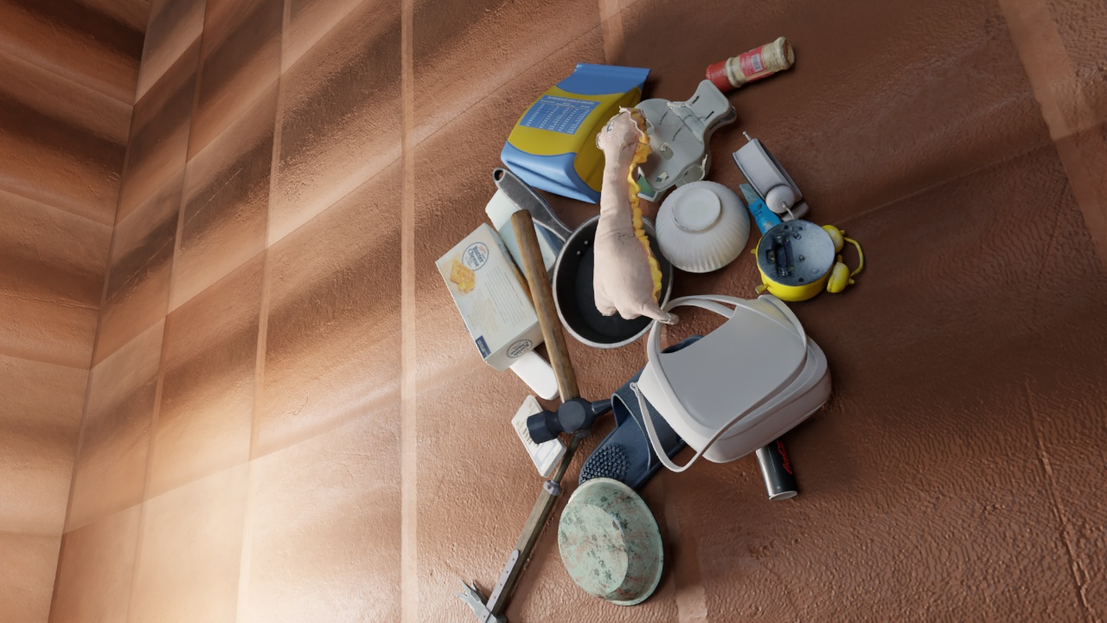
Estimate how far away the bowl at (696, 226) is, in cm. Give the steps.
Opposite edges: (654, 226), (750, 226)
True span parallel to the image plane ≈ 11.8 cm
Apparent span = 750 − 654 = 96 px
Focal length ≈ 790 px
Depth = focal length × true span ÷ apparent span = 790 × 11.8 ÷ 96 = 97.1 cm
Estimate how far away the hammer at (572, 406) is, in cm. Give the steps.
Opposite edges: (525, 209), (543, 442)
True span parallel to the image plane ≈ 31.5 cm
Apparent span = √((543 − 525)² + (442 − 209)²) = 234 px
Depth = focal length × true span ÷ apparent span = 790 × 31.5 ÷ 234 = 106.3 cm
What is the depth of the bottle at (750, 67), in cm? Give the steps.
Opposite edges: (711, 82), (793, 49)
True span parallel to the image plane ≈ 11.4 cm
Apparent span = √((793 − 711)² + (82 − 49)²) = 88 px
Depth = focal length × true span ÷ apparent span = 790 × 11.4 ÷ 88 = 102.3 cm
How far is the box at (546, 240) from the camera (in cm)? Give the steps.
Opposite edges: (485, 207), (553, 267)
True span parallel to the image plane ≈ 14.0 cm
Apparent span = √((553 − 485)² + (267 − 207)²) = 91 px
Depth = focal length × true span ÷ apparent span = 790 × 14.0 ÷ 91 = 121.5 cm
